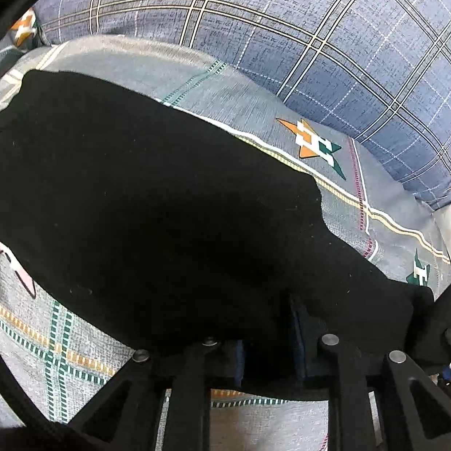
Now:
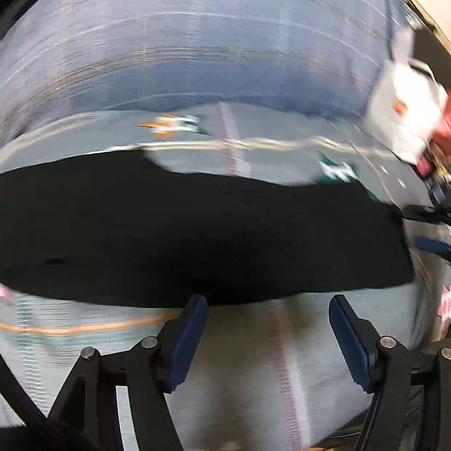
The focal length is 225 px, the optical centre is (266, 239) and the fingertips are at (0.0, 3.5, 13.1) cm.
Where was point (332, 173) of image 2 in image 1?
[416, 272]
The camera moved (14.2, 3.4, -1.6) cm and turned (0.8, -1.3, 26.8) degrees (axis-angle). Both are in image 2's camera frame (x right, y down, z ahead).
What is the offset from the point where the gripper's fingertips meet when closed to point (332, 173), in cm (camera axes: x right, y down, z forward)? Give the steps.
In image 1: (416, 272)
Lens distortion: too large to triangulate
Depth by eye ≈ 28.7 cm
Right of the camera ≈ 9.0 cm
Down from the camera ≈ -9.0 cm
From the fingertips = (right, down, depth) − fingertips = (9.0, -9.0, 28.7) − (0.0, 3.5, 13.1) = (9.0, -12.5, 15.6) cm
Between the fingers? no
